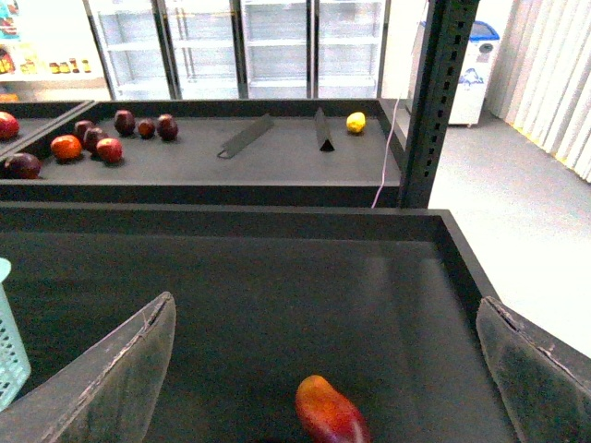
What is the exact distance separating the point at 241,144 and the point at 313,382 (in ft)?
3.093

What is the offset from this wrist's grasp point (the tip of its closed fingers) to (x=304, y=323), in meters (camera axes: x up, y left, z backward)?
(-0.142, -0.006, -0.521)

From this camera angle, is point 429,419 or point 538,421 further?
point 429,419

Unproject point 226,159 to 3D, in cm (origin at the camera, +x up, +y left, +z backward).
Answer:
(21.4, 22.1, -117.9)

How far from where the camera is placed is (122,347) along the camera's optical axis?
7.5 centimetres

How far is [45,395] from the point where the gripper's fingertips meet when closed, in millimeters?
64

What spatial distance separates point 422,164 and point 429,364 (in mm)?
396

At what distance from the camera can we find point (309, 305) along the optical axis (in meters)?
0.658

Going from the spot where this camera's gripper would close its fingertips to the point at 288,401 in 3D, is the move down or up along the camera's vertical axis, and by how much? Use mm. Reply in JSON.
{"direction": "down", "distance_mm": 216}

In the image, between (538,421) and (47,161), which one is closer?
(538,421)

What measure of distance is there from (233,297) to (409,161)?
0.458 m

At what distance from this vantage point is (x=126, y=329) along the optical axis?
8.1 centimetres

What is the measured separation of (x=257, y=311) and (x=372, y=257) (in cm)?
27.5

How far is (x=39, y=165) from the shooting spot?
1.070 m

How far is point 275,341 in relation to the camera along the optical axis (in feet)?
1.931

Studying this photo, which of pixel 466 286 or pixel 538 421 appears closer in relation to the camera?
pixel 538 421

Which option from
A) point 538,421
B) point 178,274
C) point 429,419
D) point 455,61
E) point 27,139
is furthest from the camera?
point 27,139

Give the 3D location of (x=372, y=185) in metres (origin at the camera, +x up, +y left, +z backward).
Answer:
(0.097, -0.182, -0.873)

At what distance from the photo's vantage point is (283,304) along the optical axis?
659 mm

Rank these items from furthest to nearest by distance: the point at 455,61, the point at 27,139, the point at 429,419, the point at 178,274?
the point at 27,139 > the point at 178,274 > the point at 455,61 > the point at 429,419

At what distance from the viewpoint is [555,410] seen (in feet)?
0.242

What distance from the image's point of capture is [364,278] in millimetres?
719

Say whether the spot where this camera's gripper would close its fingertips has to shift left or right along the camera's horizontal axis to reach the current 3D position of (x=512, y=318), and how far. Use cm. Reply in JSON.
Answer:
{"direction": "right", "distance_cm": 4.4}

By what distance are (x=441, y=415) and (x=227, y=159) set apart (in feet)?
3.059

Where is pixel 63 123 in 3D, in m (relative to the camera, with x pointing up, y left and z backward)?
(0.366, 0.827, -1.295)

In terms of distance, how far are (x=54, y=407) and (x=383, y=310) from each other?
24.79 inches

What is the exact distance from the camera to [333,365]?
0.551 meters
